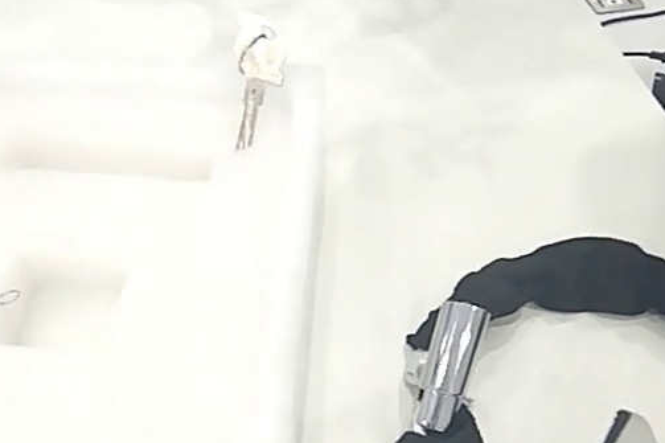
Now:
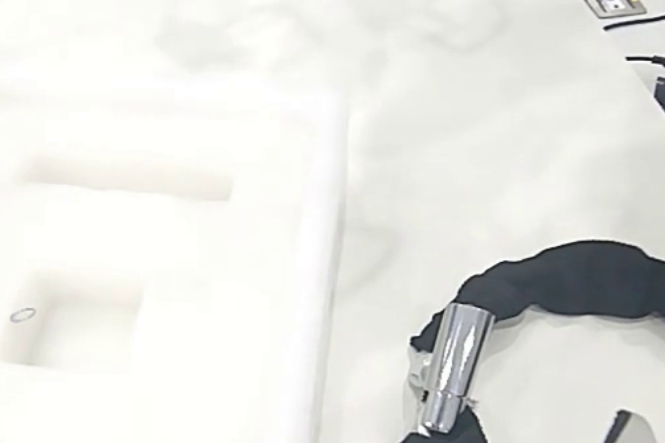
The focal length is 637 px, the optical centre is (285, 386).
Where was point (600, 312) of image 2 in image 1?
[597, 309]
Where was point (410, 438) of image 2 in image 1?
[406, 437]
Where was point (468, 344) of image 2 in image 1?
[464, 342]
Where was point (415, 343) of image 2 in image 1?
[411, 341]
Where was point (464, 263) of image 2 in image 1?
[458, 261]
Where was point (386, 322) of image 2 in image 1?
[382, 319]
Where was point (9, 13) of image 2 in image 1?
[3, 10]
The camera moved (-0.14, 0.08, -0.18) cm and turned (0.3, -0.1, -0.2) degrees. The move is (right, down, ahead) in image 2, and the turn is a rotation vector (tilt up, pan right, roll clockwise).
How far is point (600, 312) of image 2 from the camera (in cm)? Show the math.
Match in image 1: (597, 309)
Lens distortion: small
With the camera's turn undone = (597, 309) rotated by (-0.3, 0.1, 0.2) degrees = (598, 313)
Disparity in x = 598 - 600 = -2 px, too small to triangulate
Estimated depth ≈ 28.9 cm
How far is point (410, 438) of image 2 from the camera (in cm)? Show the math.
Match in image 1: (406, 437)
Lens distortion: small
With the camera's turn undone = (406, 437) rotated by (-0.3, 0.1, 0.2) degrees = (407, 441)
Disparity in x = 407 - 410 = -3 px, too small to triangulate
Estimated depth ≈ 24.4 cm
